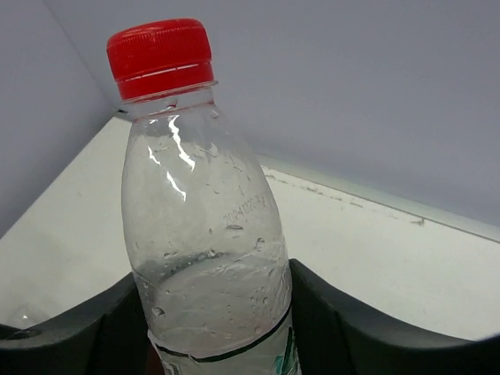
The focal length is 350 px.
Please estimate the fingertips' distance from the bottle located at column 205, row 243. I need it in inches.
1.9 inches.
